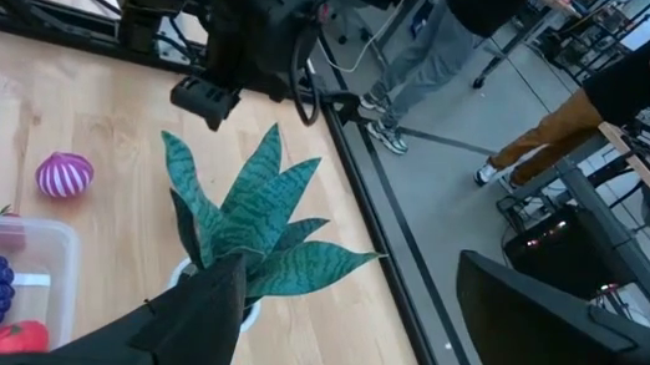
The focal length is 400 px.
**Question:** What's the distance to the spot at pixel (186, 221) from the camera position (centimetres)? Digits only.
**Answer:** 31.2

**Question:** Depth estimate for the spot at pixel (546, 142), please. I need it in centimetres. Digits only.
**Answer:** 274.4

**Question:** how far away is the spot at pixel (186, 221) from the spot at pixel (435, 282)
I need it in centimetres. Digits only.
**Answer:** 190.5

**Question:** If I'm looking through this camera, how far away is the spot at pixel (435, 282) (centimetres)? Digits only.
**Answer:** 203.2

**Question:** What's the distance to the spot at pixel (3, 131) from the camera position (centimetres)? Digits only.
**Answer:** 46.3

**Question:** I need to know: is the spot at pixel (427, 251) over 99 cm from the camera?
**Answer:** yes

